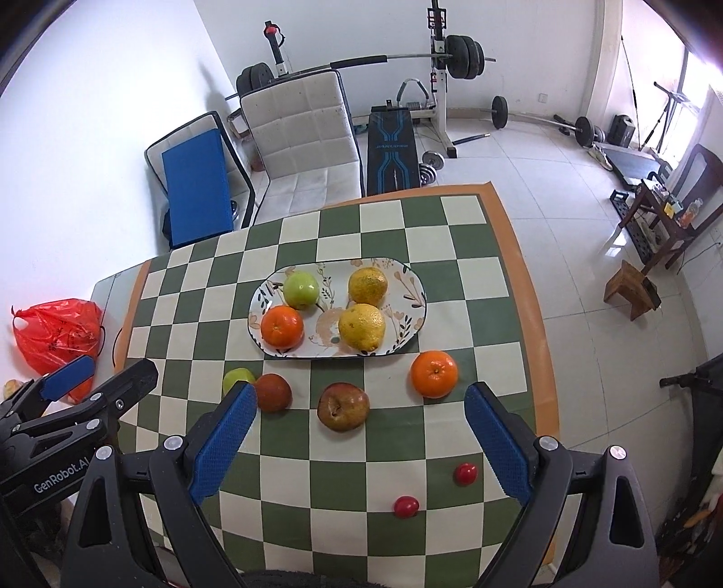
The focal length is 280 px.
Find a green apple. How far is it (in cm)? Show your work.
Pixel: (299, 286)
Edges: (301, 271), (301, 308)
Apparent span = 308 - 271 = 37 px
Real span ~ 5.6 cm
Distance = focal length * real span / apparent span = 280 * 5.6 / 37 = 42.4 cm
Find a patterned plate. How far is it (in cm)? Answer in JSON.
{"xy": [402, 307], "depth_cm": 40.4}
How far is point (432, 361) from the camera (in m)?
0.329
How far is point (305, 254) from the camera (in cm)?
48.8
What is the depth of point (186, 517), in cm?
4.2
